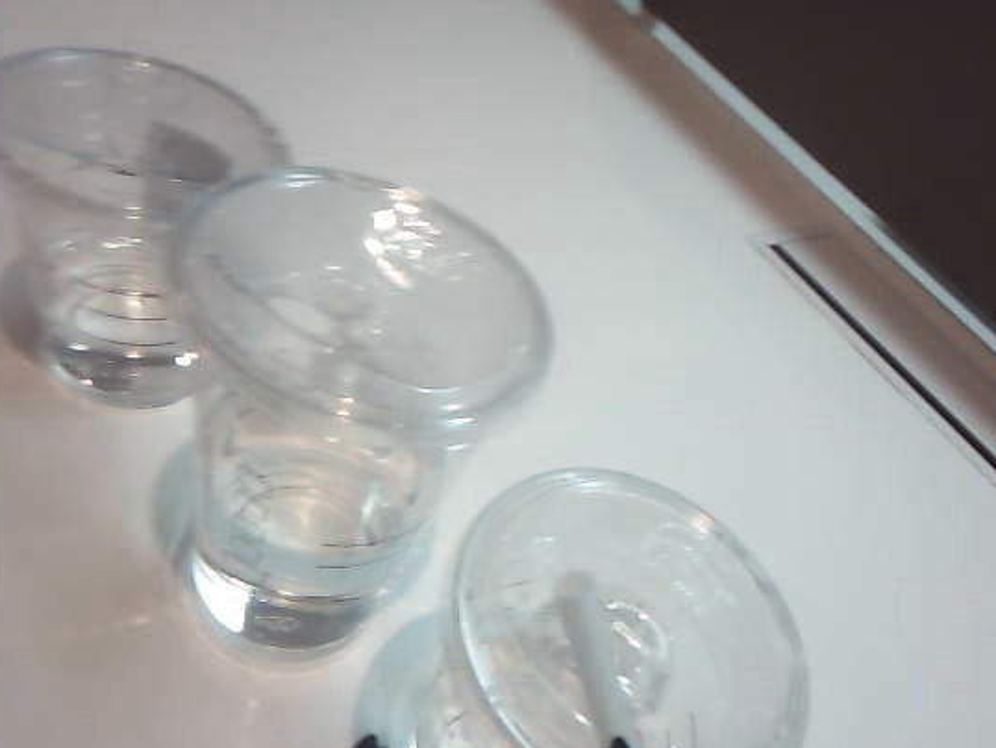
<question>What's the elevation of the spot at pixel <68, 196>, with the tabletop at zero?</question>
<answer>~98 mm</answer>
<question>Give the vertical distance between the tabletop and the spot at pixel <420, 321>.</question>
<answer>~146 mm</answer>
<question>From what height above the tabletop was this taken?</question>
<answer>~283 mm</answer>
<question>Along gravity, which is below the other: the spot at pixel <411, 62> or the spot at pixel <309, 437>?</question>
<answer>The spot at pixel <411, 62></answer>
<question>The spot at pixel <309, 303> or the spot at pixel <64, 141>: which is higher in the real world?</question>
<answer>The spot at pixel <309, 303></answer>
